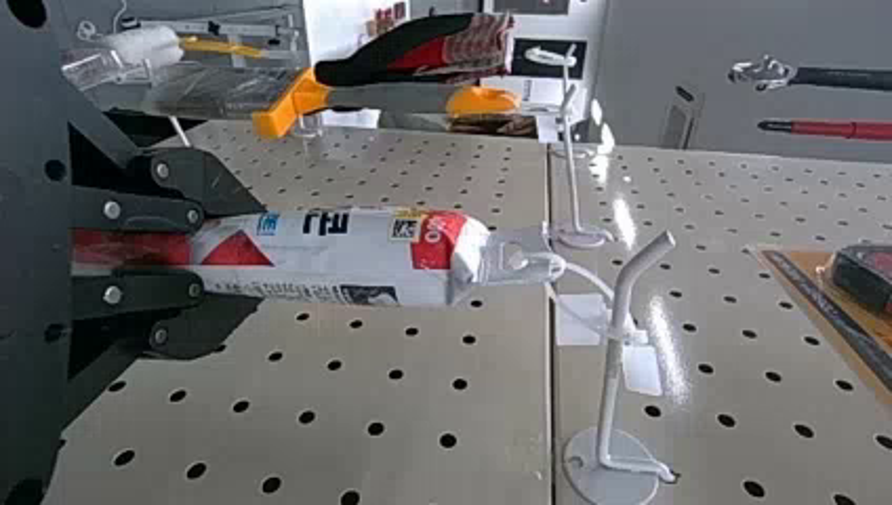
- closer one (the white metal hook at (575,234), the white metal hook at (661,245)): The white metal hook at (661,245).
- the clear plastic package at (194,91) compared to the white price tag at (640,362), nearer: The white price tag.
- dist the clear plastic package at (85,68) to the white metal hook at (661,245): 0.40 m.
